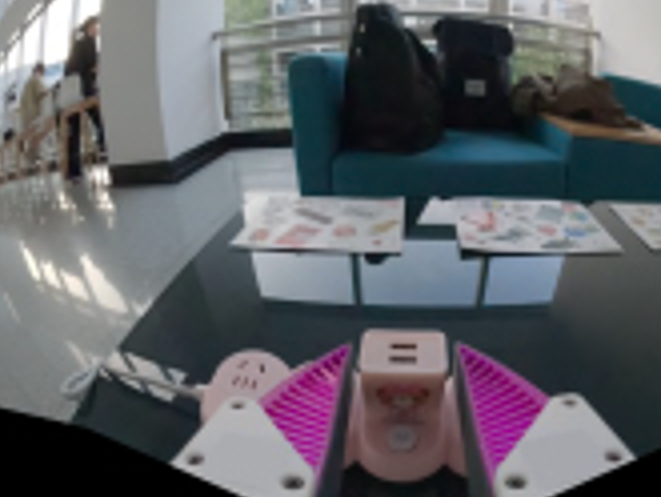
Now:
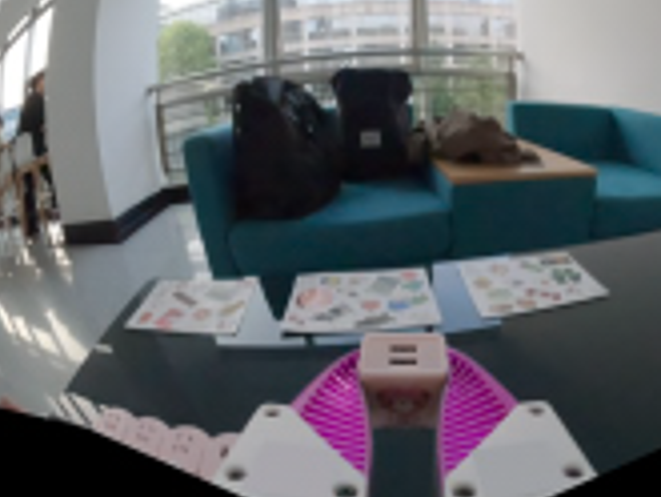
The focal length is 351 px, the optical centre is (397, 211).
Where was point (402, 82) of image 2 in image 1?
[504, 37]
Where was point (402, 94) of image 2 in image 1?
[506, 48]
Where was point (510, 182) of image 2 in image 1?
[620, 142]
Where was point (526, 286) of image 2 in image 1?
out of view
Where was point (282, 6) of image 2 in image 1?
out of view
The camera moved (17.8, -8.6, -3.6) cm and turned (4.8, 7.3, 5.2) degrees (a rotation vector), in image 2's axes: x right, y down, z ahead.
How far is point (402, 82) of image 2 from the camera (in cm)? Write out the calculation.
Match in image 1: (504, 37)
Lens distortion: too large to triangulate
Estimated depth ≈ 130.1 cm
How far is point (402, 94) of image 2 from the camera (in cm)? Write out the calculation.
Match in image 1: (506, 48)
Lens distortion: too large to triangulate
Estimated depth ≈ 129.3 cm
